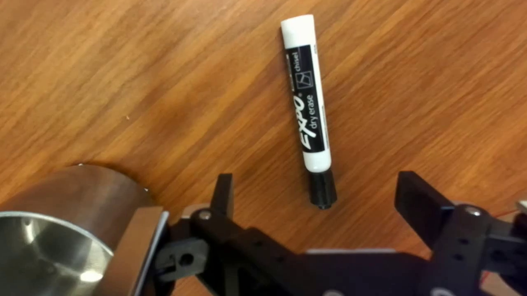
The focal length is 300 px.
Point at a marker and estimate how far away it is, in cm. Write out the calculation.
Pixel: (307, 98)
Edges: (296, 17), (320, 208)
Apparent size = √((320 - 296)² + (208 - 17)²) = 193 px
Actual size ≈ 12.4 cm
Distance from the camera = focal length · actual size / apparent size = 300 · 12.4 / 193 = 19.3 cm
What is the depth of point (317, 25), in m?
0.187
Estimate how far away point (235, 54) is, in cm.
18.7
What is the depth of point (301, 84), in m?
0.185
